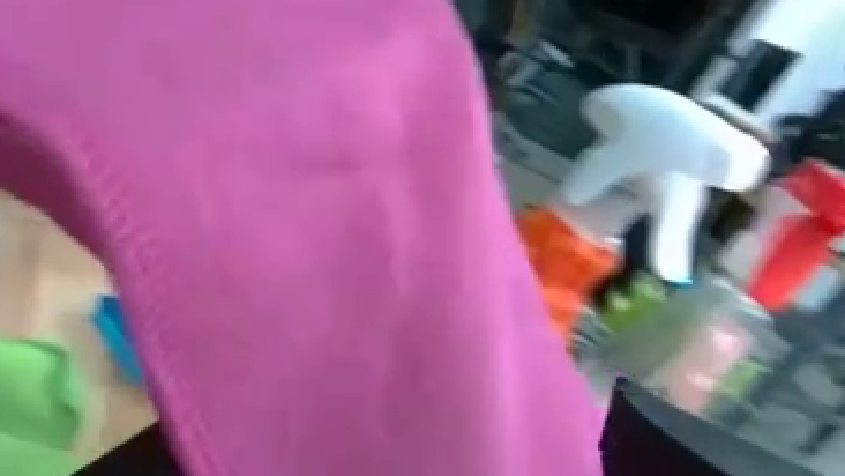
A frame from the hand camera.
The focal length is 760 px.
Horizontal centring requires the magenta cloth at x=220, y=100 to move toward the right.
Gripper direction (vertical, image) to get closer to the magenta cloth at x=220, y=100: up.
